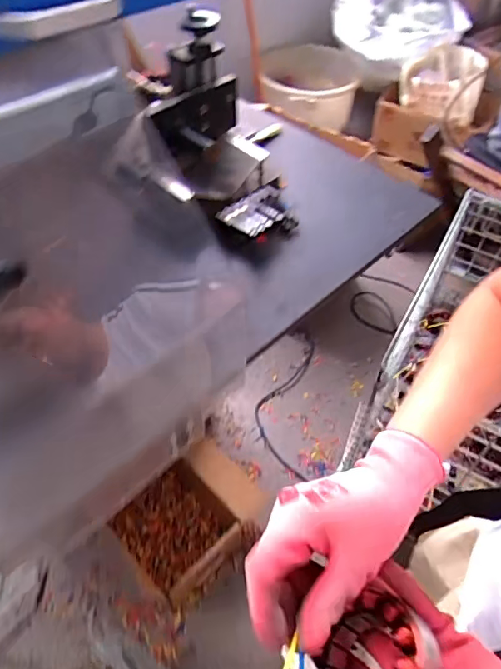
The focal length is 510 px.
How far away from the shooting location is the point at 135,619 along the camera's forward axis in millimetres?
1139

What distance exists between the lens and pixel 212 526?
4.176ft

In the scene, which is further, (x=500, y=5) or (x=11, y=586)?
(x=500, y=5)

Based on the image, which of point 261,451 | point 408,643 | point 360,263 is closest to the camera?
point 408,643

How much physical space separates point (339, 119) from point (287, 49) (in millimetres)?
340

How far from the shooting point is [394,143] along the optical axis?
1709 millimetres

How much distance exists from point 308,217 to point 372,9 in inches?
45.46

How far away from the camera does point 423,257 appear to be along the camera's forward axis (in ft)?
5.247

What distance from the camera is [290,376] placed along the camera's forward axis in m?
1.536

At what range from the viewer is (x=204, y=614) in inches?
46.03

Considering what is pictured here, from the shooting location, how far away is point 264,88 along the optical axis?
63.05 inches

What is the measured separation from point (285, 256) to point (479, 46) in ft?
4.340

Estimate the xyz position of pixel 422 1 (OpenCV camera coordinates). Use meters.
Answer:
(0.555, -1.075, 1.616)

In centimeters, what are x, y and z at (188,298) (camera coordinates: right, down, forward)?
(-9.2, -5.4, 77.1)

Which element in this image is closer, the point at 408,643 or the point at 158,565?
the point at 408,643

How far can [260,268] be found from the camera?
2.442 ft

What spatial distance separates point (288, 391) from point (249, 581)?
1218 millimetres

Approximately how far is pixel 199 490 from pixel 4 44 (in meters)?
1.062

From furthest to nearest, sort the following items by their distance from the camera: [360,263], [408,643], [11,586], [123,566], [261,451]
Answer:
[261,451], [123,566], [360,263], [11,586], [408,643]

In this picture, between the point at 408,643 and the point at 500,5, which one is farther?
the point at 500,5

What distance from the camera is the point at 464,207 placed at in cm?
113.4

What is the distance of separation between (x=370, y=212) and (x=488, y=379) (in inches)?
19.60

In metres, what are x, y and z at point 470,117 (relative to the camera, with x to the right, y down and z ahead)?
(0.683, -0.671, 1.561)
